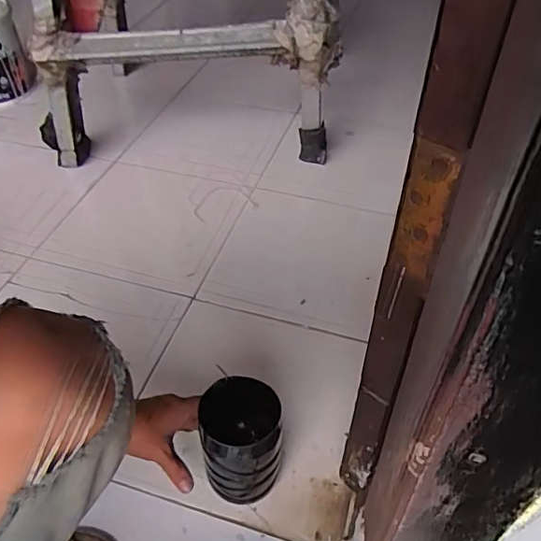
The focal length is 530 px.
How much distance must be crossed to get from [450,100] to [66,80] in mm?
882

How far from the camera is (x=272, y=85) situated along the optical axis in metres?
1.21

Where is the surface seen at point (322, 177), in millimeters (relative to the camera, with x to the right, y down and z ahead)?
(98, -173, 1011)

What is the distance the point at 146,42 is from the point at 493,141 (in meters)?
0.78

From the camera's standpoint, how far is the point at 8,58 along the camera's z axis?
1.25m

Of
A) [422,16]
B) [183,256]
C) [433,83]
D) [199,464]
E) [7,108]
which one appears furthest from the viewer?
[422,16]

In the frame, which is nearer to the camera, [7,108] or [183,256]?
[183,256]

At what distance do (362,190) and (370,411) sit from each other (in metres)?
0.59

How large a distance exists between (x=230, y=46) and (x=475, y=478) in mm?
832

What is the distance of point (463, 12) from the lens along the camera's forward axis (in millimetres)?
244

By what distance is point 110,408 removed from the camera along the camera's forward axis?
30.8cm

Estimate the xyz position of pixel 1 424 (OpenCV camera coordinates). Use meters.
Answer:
(-0.144, 0.083, 0.276)

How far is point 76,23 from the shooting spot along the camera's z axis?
95.7 centimetres

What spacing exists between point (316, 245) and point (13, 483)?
671 millimetres

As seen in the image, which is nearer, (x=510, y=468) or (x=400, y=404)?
(x=510, y=468)

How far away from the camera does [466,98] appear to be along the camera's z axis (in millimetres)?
259

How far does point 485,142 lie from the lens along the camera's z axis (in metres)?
0.27

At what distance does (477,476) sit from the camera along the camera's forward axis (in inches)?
8.83

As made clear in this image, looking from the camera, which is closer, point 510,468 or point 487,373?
point 487,373

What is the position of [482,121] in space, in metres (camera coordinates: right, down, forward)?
(0.101, -0.071, 0.259)

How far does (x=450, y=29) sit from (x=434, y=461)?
0.19 meters

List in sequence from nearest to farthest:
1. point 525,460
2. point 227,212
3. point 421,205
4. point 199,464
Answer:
point 525,460, point 421,205, point 199,464, point 227,212

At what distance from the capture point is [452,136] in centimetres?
27.6
